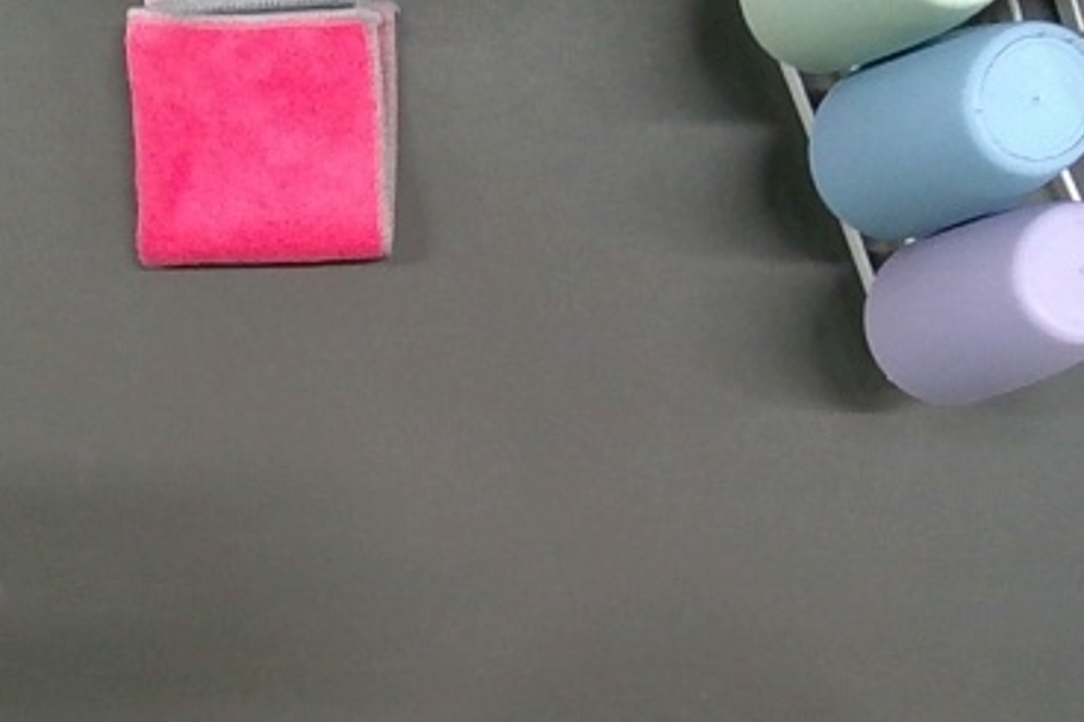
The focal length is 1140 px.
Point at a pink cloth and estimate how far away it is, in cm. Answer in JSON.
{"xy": [257, 89], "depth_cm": 52.1}
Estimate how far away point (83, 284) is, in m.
0.565
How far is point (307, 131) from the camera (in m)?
0.525
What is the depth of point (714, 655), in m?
0.611
